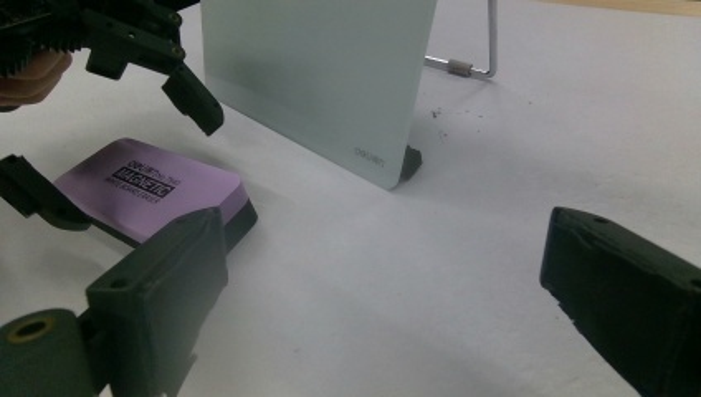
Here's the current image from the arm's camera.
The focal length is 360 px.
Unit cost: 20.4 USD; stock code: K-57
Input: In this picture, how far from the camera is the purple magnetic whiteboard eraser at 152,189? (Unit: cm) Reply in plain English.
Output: That's 18.1 cm.
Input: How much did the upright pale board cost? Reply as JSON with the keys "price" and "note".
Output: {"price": null, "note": "The photo doesn't show what the board cost, so I can't tell."}
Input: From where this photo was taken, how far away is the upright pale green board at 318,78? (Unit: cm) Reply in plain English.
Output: Estimated at 21.0 cm.
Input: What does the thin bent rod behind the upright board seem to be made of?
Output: It seems to be made of metal.
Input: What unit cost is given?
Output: 20.4 USD
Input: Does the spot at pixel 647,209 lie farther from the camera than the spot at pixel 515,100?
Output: Nope.
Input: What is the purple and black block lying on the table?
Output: A magnetic whiteboard eraser
